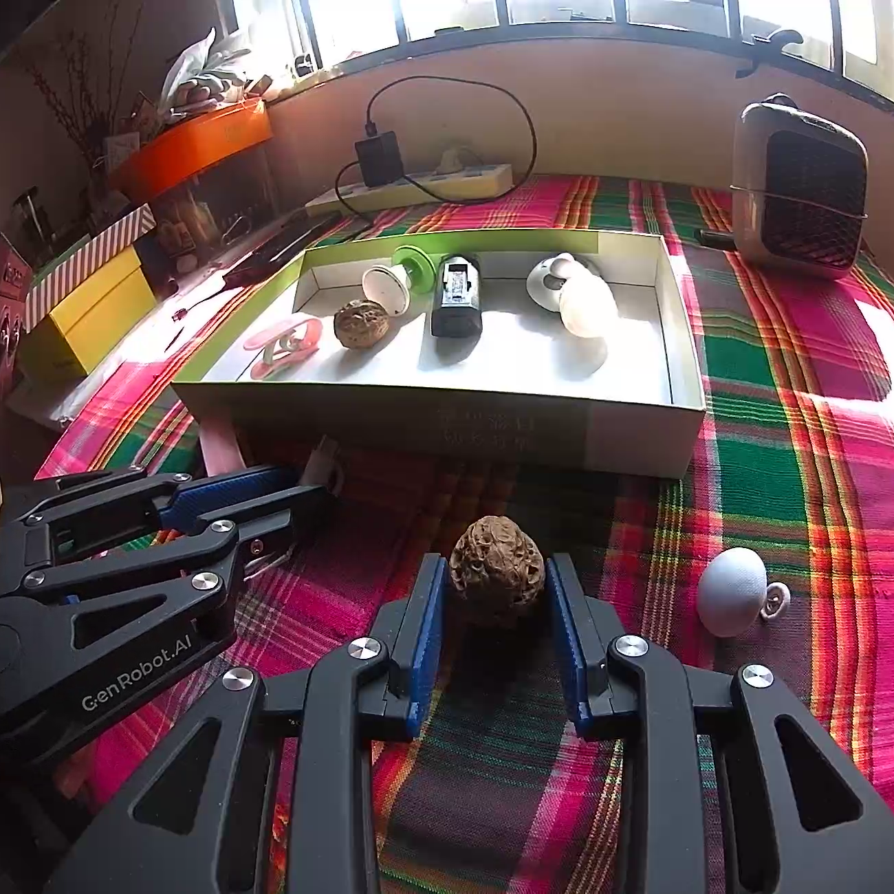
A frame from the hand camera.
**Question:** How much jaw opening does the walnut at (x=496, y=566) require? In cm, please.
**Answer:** 2.7

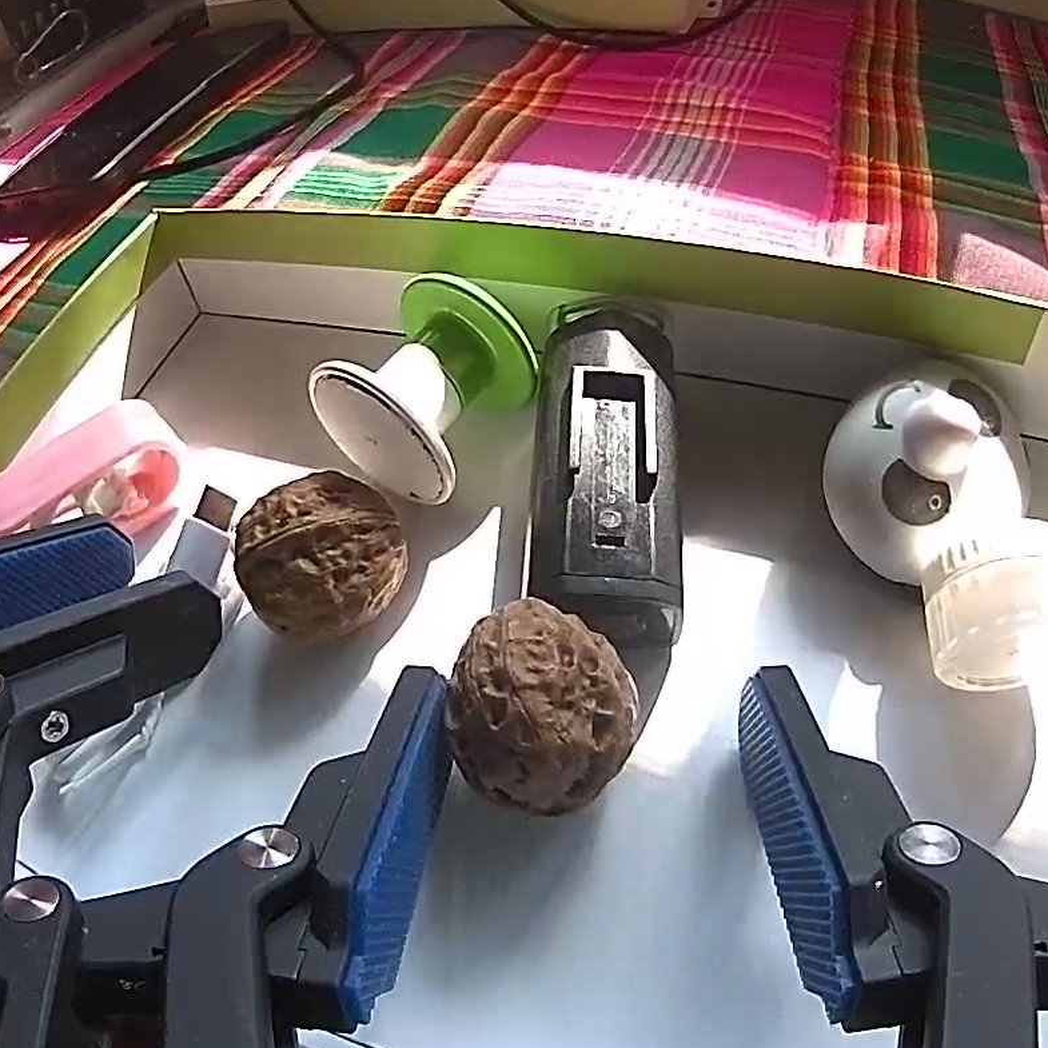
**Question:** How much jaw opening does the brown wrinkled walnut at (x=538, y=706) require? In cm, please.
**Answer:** 2.7

